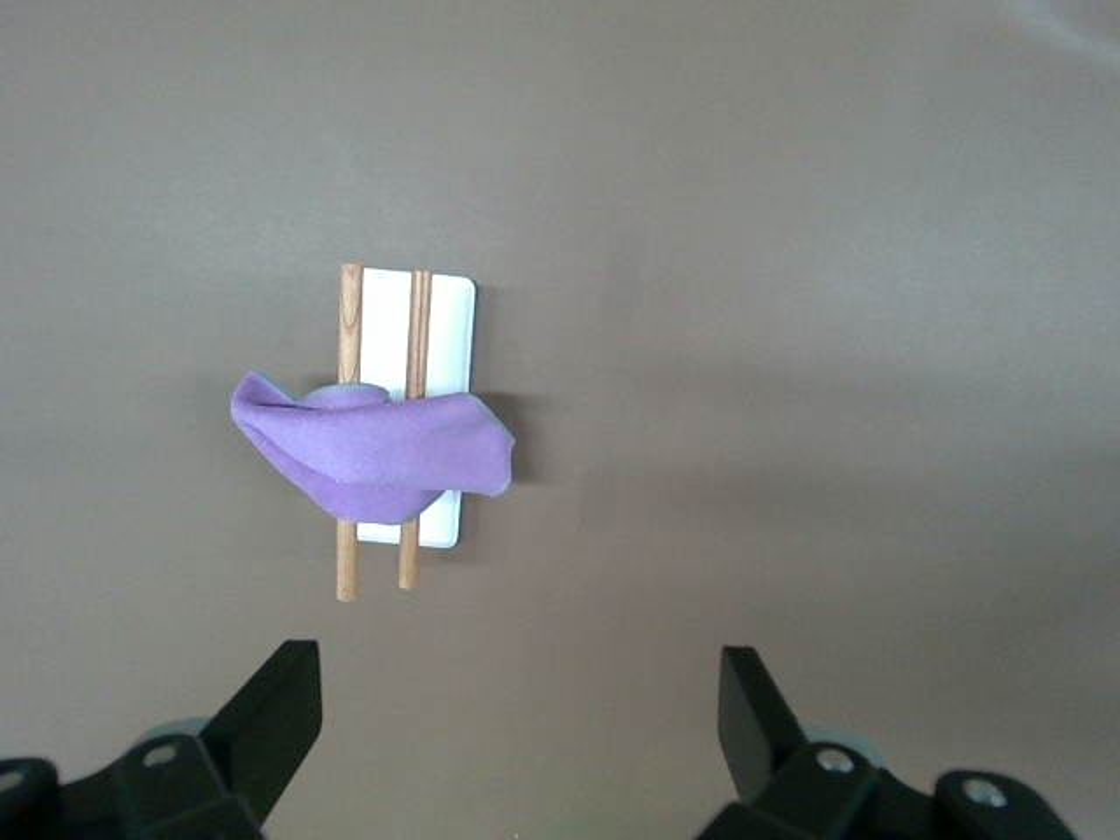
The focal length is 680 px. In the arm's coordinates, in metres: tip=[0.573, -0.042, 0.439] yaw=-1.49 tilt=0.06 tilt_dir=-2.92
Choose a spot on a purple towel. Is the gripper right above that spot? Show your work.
Purple towel: at (371, 455)
Spot straight below the gripper: (550, 426)
Error right in the picture ~ -0.119 m
Error up in the picture ~ 0.004 m
Picture right, in the arm's axes = (cos(yaw), sin(yaw)) = (cos(-1.49), sin(-1.49)) = (0.081, -0.997)
Picture up, in the arm's axes = (-sin(yaw), cos(yaw)) = (0.997, 0.081)
Move = error right * picture right + error up * picture up = -0.119 * (0.081, -0.997) + 0.004 * (0.997, 0.081) = (-0.006, 0.119) m
New position = tip + move = (0.573, -0.042) + (-0.006, 0.119) = (0.567, 0.077) m
Length of the move = sqrt((-0.006)**2 + 0.119**2) = 0.119 m
Lined up (within 0.02 m)? 0.119 >= 0.02, so no
